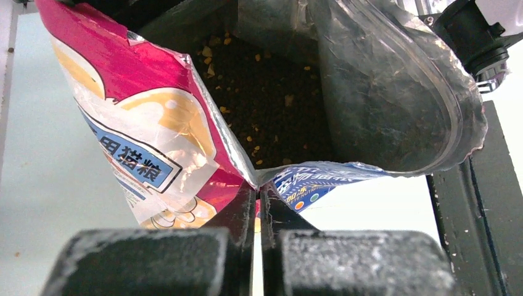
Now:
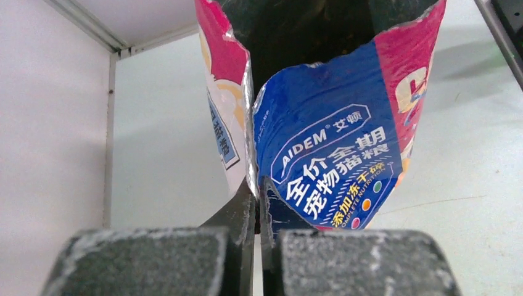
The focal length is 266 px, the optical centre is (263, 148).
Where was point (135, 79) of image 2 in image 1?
[43, 41]
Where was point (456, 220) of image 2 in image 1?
[339, 224]
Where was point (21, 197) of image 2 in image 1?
out of view
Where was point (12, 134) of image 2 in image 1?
out of view
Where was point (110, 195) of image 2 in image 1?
[0, 171]
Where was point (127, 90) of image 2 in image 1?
[32, 53]
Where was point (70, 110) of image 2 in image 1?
out of view
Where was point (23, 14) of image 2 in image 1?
out of view
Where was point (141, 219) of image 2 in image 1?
[37, 201]
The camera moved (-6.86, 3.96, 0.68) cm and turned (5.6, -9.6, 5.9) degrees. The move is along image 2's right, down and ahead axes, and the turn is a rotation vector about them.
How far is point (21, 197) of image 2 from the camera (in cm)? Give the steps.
Same point in image 1: out of view, so can't triangulate
Depth: about 39.5 cm
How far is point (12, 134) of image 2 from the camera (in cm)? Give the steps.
Same point in image 1: out of view, so can't triangulate
Depth: about 40.3 cm
